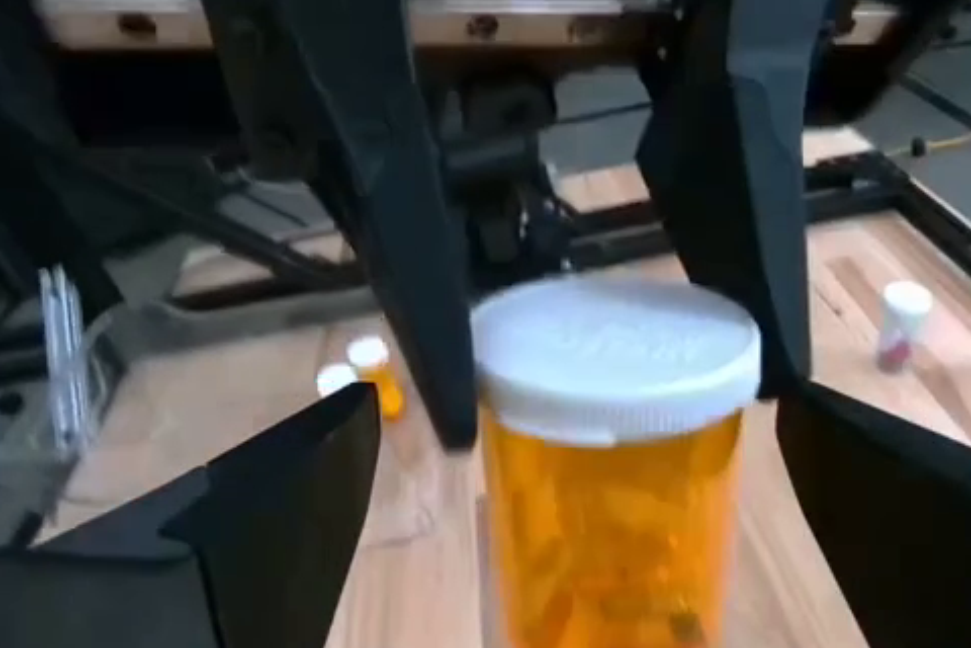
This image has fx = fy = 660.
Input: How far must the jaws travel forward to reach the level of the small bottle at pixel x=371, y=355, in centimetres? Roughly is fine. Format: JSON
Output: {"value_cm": 33}
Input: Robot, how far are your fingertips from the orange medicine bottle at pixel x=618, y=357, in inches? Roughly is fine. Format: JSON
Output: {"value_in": 1}
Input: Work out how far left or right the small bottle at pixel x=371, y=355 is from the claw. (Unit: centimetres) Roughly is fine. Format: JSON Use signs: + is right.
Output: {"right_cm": -12}
